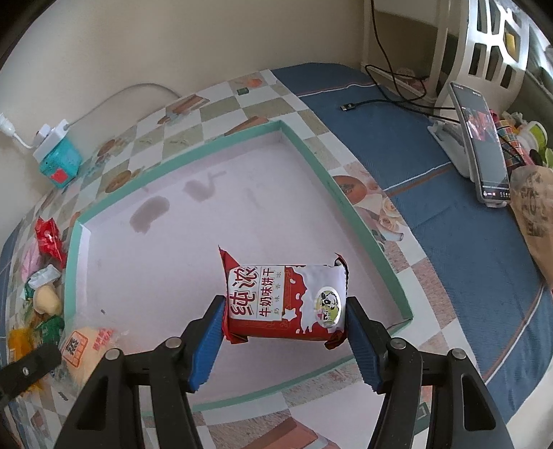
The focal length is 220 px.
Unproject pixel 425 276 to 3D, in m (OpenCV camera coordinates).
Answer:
(0.125, 0.042, 0.152)

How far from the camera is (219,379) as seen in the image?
0.426 feet

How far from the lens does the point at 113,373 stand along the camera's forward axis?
4.7 centimetres

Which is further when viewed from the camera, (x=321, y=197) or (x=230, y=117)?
(x=230, y=117)

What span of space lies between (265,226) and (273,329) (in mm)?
103

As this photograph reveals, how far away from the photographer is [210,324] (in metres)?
0.088

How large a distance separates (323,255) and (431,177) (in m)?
0.166

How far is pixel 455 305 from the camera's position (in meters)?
0.134

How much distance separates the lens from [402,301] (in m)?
0.122

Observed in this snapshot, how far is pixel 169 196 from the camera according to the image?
0.230 meters

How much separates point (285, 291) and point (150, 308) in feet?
0.442

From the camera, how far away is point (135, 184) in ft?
0.719

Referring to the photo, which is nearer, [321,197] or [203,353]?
[203,353]

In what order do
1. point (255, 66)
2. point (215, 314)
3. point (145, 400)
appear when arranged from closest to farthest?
point (215, 314)
point (145, 400)
point (255, 66)

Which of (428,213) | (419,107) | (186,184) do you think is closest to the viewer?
(428,213)

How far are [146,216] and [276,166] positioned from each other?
15.5 cm

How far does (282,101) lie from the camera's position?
12.16 inches

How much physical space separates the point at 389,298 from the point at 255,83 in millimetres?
409

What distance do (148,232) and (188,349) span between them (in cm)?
17.6

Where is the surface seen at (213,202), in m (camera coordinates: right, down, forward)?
(-0.063, -0.022, 0.216)

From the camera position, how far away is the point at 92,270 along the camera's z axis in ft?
0.631

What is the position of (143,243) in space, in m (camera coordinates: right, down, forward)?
(-0.139, 0.018, 0.201)

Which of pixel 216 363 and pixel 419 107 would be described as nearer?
pixel 216 363
